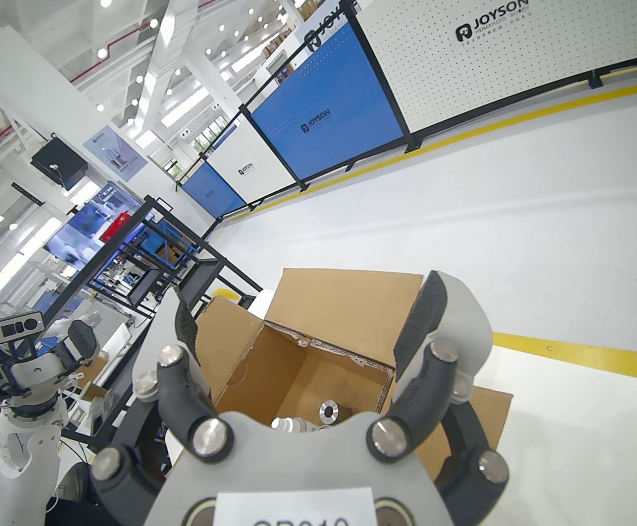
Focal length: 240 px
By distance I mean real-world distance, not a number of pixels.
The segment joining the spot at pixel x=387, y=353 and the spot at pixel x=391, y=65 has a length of 2185mm.
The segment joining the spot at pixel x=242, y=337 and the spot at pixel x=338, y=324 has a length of 231mm.
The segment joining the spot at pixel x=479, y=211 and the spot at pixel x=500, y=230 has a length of 176mm.
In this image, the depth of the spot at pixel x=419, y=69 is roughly 1630mm.
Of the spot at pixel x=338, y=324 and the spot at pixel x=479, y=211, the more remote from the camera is the spot at pixel x=479, y=211.
